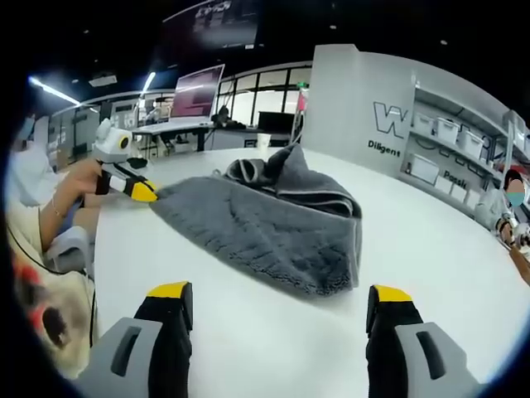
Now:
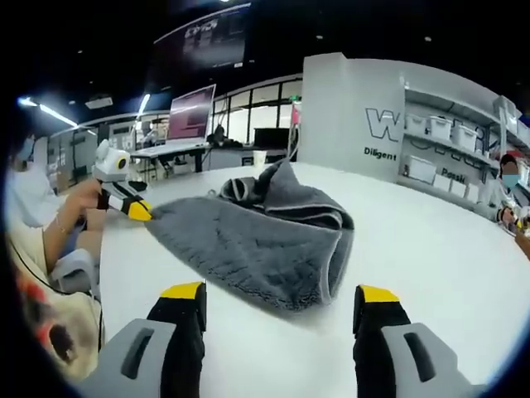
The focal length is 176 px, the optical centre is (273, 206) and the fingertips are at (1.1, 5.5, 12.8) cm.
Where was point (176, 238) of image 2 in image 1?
[187, 220]
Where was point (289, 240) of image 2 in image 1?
[304, 226]
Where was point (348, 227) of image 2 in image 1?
[356, 216]
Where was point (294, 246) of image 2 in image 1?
[309, 232]
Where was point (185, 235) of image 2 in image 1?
[197, 216]
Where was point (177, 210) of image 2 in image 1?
[184, 190]
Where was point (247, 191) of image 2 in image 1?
[257, 174]
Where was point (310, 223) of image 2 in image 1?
[321, 209]
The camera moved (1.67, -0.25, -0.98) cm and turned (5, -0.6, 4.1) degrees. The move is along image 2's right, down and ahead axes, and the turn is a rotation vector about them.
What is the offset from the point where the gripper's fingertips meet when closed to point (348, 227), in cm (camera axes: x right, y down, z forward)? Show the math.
In image 1: (356, 216)
Lens distortion: too large to triangulate
Depth by eye ≈ 28.9 cm
Right of the camera ≈ 13.1 cm
Down from the camera ≈ 3.8 cm
From the fingertips = (right, down, depth) − fingertips = (13.1, 3.8, 28.9) − (1.1, 5.5, 12.8) = (12.0, -1.7, 16.1) cm
If I closed now, would that point be between the fingertips? no
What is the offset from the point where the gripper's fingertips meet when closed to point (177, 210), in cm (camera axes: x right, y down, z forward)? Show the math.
In image 1: (184, 190)
Lens distortion: too large to triangulate
Depth by eye ≈ 30.3 cm
Right of the camera ≈ -18.6 cm
Down from the camera ≈ 0.8 cm
From the fingertips = (right, down, depth) − fingertips = (-18.6, 0.8, 30.3) − (1.1, 5.5, 12.8) = (-19.7, -4.7, 17.5) cm
If I closed now, would that point be between the fingertips? no
